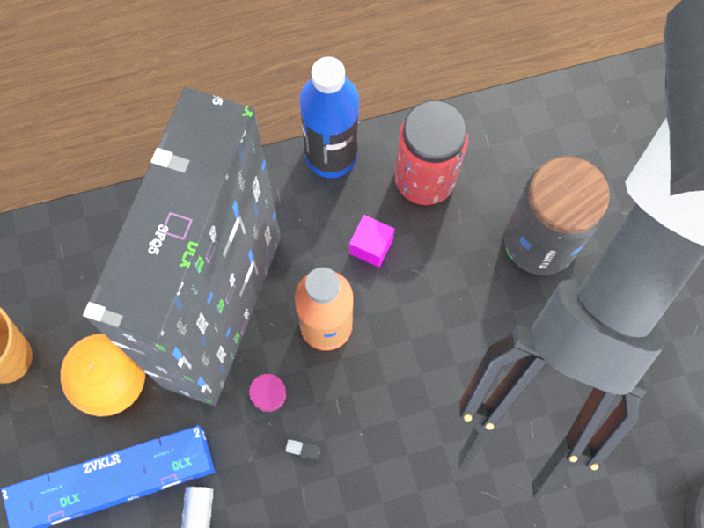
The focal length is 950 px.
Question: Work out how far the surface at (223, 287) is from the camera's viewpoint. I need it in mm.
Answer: ~821 millimeters

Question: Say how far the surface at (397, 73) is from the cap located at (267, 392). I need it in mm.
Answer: ~1012 millimeters

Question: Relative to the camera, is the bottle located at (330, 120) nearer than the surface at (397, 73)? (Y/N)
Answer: Y

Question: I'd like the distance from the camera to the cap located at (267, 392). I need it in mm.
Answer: ~950 millimeters

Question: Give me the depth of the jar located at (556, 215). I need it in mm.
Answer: ~872 millimeters

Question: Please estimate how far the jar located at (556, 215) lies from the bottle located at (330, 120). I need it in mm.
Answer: ~231 millimeters

